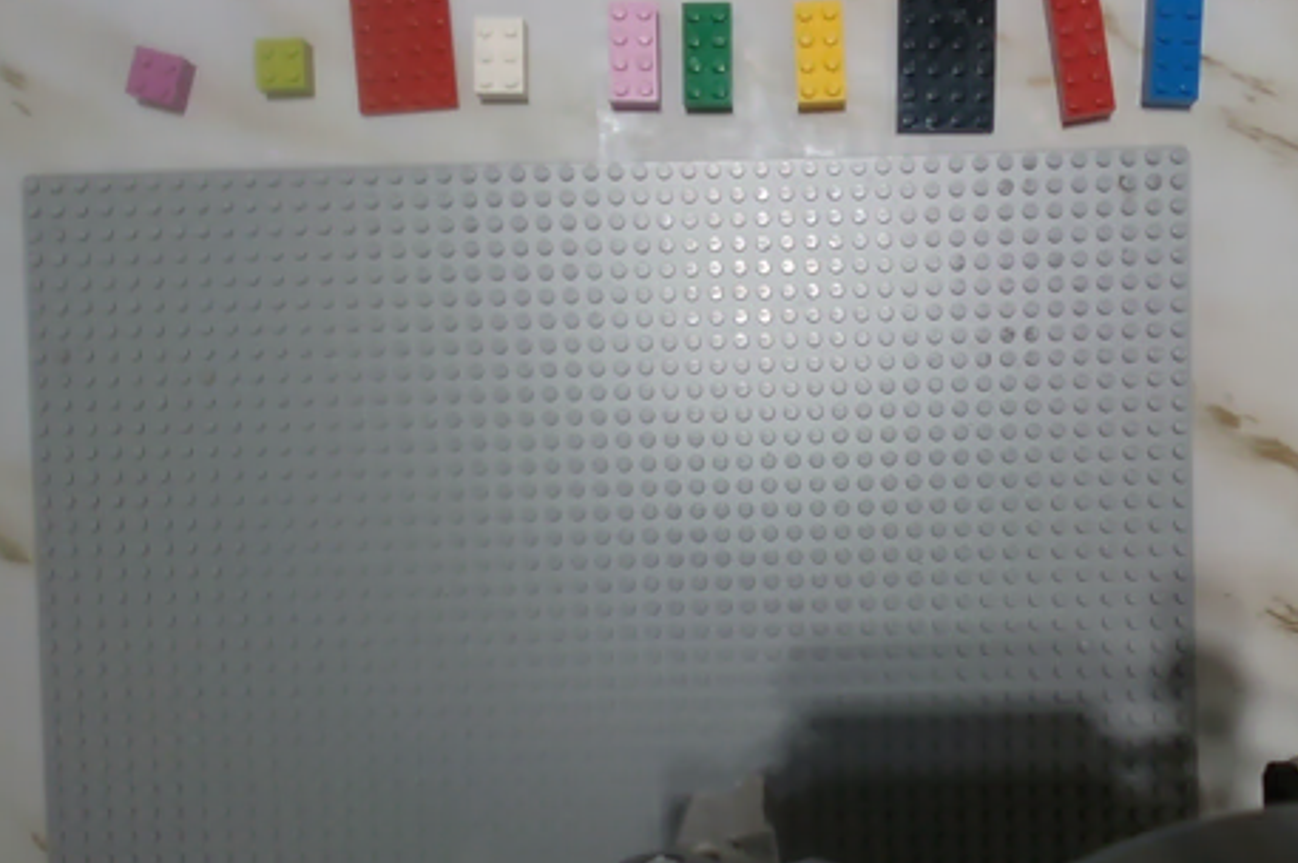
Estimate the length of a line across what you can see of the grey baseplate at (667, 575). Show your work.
True size ≈ 37.8 cm
Opposite edges: (41, 592), (1188, 561)
Apparent size = √((1188 - 41)² + (592 - 561)²) = 1147 px
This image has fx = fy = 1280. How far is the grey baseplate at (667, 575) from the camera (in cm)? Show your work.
Distance = focal length × true size / apparent size = 1280 × 37.8 / 1147 = 42.2 cm
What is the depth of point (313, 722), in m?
0.43
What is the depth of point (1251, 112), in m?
0.42
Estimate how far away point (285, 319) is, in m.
0.42
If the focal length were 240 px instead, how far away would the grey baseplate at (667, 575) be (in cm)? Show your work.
Distance = focal length × true size / apparent size = 240 × 37.8 / 1147 = 7.9 cm
